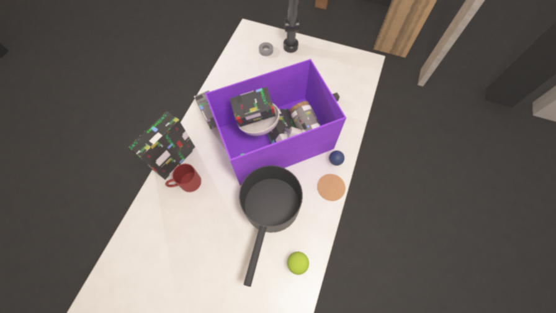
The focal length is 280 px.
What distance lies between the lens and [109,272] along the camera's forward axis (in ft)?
2.94

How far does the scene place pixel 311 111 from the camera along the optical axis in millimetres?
978

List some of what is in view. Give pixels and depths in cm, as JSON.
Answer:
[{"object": "jar", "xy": [304, 117], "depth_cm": 96.6}, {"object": "box", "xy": [163, 145], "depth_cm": 90.3}, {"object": "coaster", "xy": [331, 187], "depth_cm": 100.7}]

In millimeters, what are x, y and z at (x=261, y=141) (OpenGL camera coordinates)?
(-63, 59, -1087)

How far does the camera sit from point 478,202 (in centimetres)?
176.0

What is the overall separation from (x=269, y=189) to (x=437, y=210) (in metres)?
1.27

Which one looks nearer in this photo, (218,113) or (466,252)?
(218,113)

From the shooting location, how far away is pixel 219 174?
1.03m

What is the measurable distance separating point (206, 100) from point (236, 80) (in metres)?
0.20

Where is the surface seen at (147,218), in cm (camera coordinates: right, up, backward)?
(-44.5, -21.4, -96.7)

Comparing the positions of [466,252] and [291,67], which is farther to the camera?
[466,252]

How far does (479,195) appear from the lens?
1.78 meters

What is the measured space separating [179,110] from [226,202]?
1.29 m

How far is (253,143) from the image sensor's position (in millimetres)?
1082

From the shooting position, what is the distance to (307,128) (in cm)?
96.2

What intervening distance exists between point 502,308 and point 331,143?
1.43 m

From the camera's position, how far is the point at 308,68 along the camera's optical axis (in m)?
1.01
